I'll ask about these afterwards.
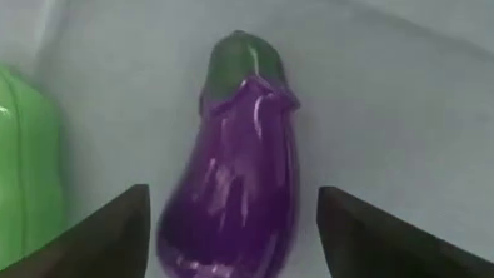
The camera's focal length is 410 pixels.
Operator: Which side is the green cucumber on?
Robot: left
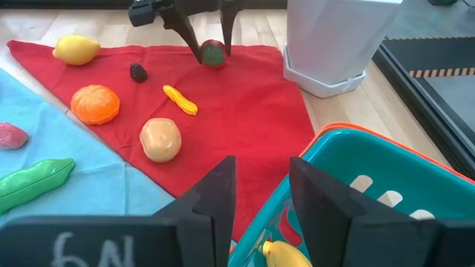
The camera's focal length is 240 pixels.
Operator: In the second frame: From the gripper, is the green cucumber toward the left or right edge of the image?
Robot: left
